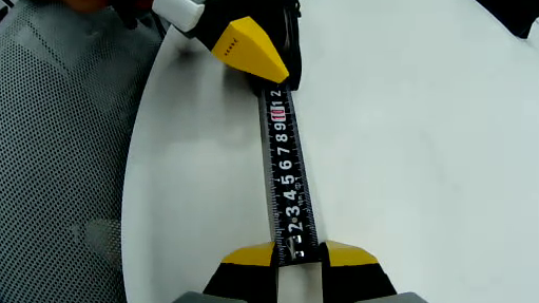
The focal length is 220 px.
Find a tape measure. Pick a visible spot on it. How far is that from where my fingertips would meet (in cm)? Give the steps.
Where the fingertips would meet: pixel (300, 240), depth ≈ 12.5 cm
Tape measure: pixel (290, 208), depth ≈ 12.2 cm
Forward = object depth - fingertip depth = 12.2 - 12.5 = -0.3 cm
Right of the fingertips ≈ -0.6 cm
Down from the fingertips ≈ -2.2 cm
Straight-line distance = √(forward² + right² + down²) = √((-0.3)² + (-0.6)² + (-2.2)²) = 2.3 cm
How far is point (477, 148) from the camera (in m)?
0.145
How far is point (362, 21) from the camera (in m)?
0.226
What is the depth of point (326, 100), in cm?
17.4
